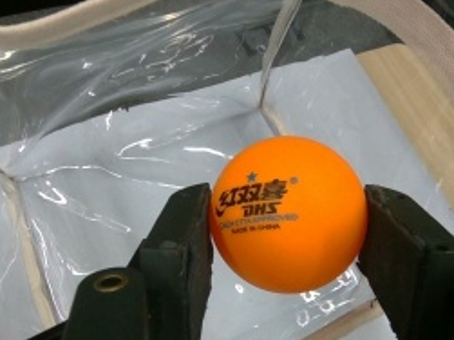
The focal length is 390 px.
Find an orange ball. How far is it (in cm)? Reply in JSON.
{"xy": [288, 203], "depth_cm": 6.9}
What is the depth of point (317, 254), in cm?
7.1
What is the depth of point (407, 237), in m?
0.072
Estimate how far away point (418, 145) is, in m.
0.399
